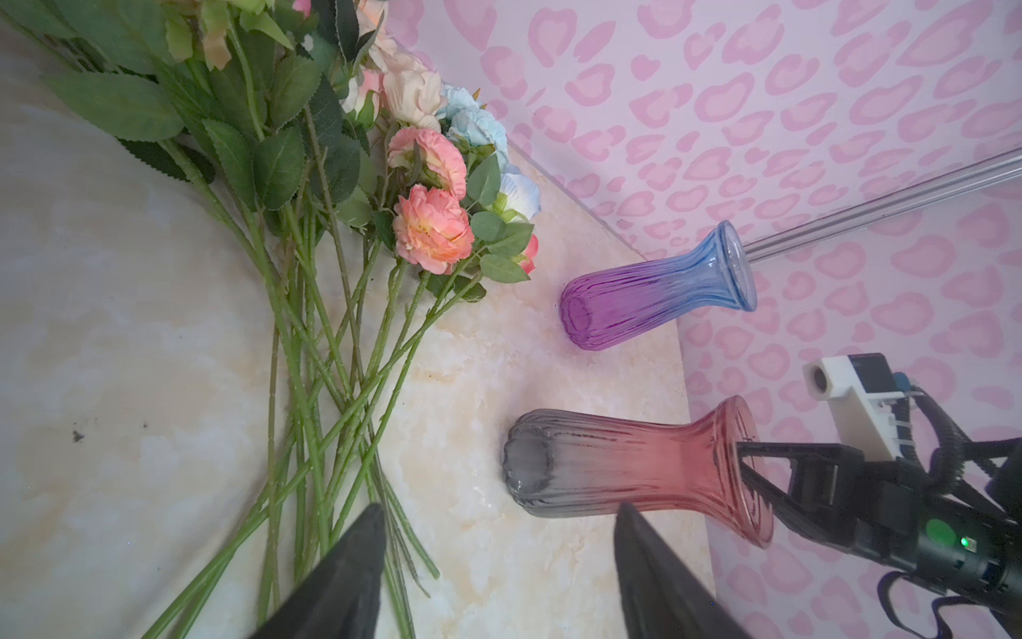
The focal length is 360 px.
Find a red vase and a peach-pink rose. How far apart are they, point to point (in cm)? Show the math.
Red vase: pixel (583, 464), depth ≈ 32.7 cm
Peach-pink rose: pixel (431, 222), depth ≈ 29.7 cm
Gap in the image plane ≈ 24.0 cm
Depth gap = 32.7 − 29.7 = 3.0 cm
Total distance = √(gap in the image plane² + depth gap²) = √(24.0² + 3.0²) = 24.2 cm
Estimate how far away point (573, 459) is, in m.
0.332
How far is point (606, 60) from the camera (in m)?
0.465
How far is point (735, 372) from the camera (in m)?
0.786
